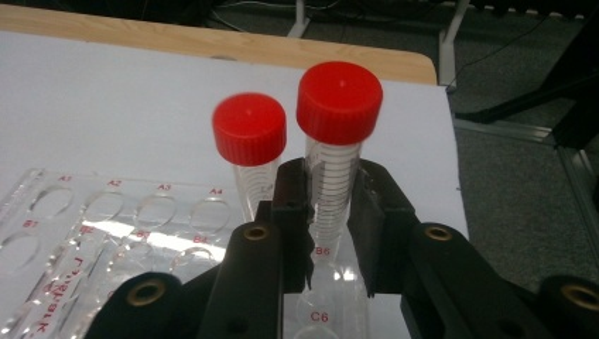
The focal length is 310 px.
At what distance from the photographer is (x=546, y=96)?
1.006 m

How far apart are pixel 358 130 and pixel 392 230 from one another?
2.7cm

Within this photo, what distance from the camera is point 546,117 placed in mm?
1178

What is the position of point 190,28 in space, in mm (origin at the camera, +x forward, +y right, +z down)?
(417, -149, -191)

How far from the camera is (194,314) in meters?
0.061

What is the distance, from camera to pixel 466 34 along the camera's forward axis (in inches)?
63.64

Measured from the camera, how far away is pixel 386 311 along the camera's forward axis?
0.573ft

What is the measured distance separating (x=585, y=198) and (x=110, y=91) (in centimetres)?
127.2

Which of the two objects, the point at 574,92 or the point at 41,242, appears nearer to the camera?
the point at 41,242

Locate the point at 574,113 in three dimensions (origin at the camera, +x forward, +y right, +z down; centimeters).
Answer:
(102.5, 92.6, -18.6)

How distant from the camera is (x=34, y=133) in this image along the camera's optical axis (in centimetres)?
26.1

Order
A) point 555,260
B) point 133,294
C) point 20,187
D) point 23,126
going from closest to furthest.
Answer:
point 133,294
point 20,187
point 23,126
point 555,260

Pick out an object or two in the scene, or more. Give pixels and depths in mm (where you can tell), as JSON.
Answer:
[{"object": "red cap", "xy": [339, 102], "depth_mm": 60}, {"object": "clear plastic rack", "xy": [106, 212]}]

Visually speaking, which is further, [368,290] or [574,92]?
[574,92]

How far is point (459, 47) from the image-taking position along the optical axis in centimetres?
153.2

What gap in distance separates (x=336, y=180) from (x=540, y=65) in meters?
1.808

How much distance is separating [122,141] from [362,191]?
23.8cm

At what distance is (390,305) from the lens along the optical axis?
0.177 metres
